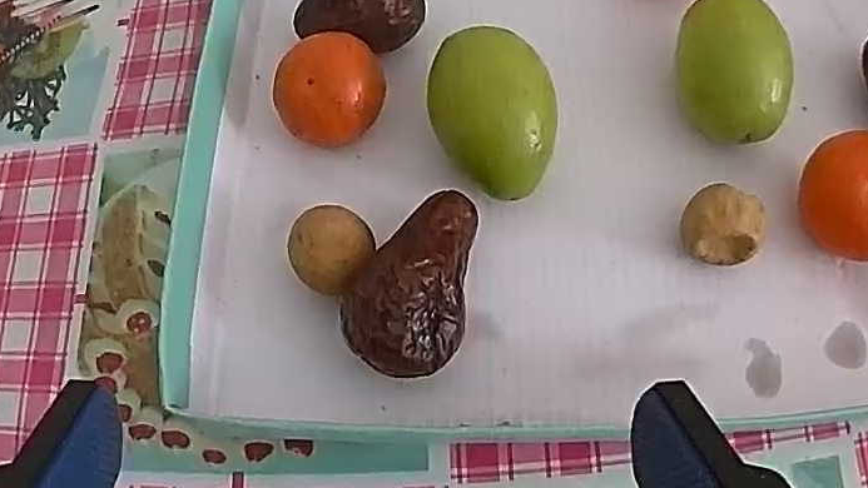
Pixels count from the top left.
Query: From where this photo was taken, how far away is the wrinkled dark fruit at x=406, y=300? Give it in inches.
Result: 7.7 in
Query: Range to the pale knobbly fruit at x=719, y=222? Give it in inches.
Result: 8.0 in
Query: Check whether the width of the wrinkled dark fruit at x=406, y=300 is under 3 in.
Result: yes
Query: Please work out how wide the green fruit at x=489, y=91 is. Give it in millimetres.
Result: 38 mm
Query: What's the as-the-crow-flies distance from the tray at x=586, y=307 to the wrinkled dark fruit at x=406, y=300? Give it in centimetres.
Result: 5.7 cm
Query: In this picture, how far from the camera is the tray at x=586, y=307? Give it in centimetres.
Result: 21.6 cm
